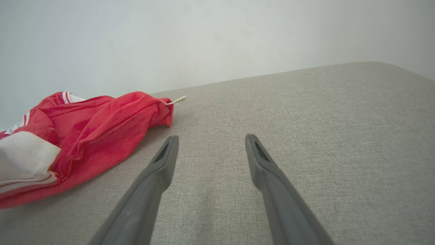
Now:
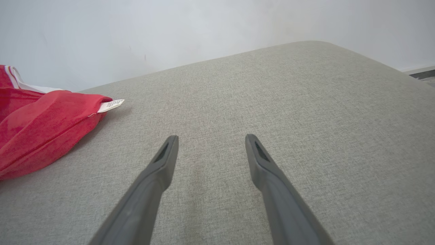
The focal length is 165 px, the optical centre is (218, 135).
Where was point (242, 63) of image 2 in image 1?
[301, 83]
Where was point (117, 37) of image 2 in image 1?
[173, 46]
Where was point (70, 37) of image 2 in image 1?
[132, 43]
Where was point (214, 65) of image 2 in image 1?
[270, 83]
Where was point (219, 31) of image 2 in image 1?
[272, 47]
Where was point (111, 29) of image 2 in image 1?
[169, 39]
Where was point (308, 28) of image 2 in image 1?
[369, 50]
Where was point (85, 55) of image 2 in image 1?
[142, 60]
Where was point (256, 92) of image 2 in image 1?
[324, 120]
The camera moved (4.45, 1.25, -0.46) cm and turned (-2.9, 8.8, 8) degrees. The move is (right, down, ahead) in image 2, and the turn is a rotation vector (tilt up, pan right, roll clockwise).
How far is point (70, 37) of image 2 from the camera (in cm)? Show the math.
In image 1: (132, 43)
Lens distortion: too large to triangulate
Depth ≈ 47.4 cm
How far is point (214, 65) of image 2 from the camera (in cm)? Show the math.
In image 1: (270, 83)
Lens distortion: small
Without the rotation = (270, 83) rotated by (2.9, -8.8, -8) degrees = (236, 71)
Shift in x = 236 - 214 = 22 px
Pixels from centre = 236 - 218 = 18 px
Depth = (focal length * move right - pixels from centre * move ahead) / shift = (165 * 4.45 - 18 * (-0.46)) / 22 = (734.25 - (-8.28)) / 22 = 742.53 / 22 = 33.8 cm
